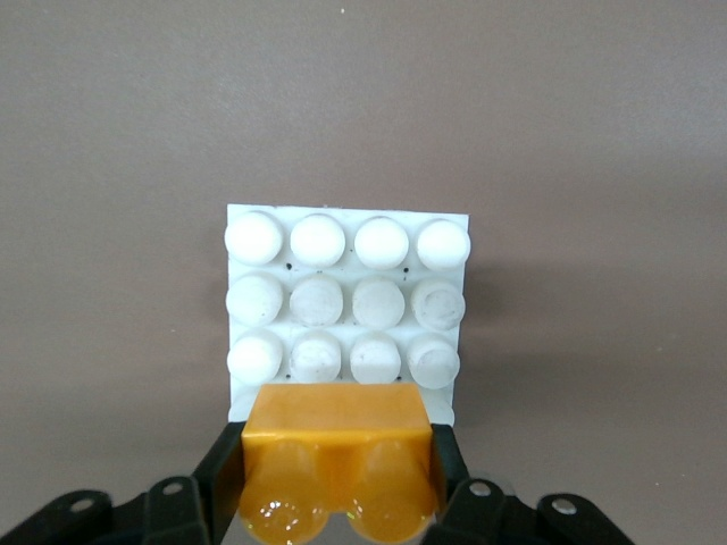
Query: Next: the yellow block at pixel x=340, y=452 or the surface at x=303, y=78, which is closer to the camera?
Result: The yellow block at pixel x=340, y=452.
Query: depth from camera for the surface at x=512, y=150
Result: Approx. 23.5 cm.
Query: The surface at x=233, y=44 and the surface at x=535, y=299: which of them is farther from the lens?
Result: The surface at x=535, y=299.
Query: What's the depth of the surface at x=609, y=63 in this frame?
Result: Approx. 23.0 cm.
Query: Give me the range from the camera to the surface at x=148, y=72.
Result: Approx. 21.7 cm.
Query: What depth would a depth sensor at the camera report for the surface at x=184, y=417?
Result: Approx. 25.4 cm.
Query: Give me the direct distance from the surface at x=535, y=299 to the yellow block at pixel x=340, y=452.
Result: Approx. 15.9 cm.
